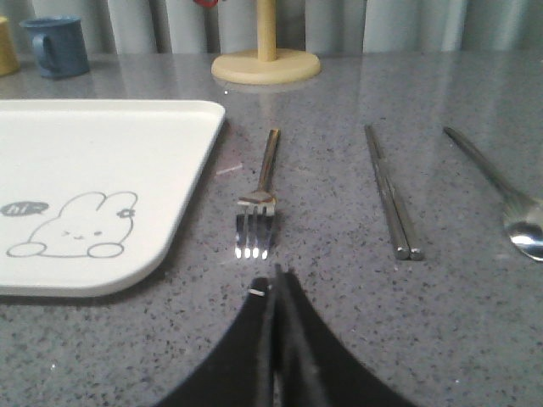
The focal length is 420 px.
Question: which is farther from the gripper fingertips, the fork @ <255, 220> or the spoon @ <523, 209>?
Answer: spoon

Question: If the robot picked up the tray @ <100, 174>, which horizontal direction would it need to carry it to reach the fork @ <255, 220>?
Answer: right

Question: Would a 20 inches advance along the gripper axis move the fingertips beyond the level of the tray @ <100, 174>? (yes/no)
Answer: Yes

